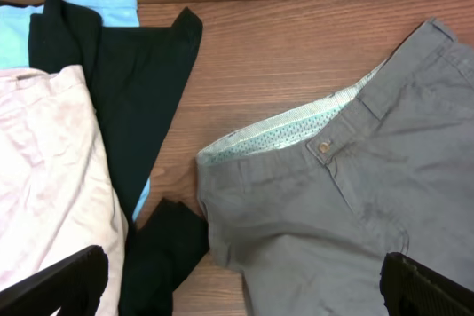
To get to the waistband at [264, 165] in this view, which way must the grey cloth at [398, 177] slide, left or right?
[a] right [b] left
Answer: b
Does moving the gripper forward 68 centimeters result in the fingertips passing the grey cloth at [398, 177]?
[a] No [b] Yes
Answer: b
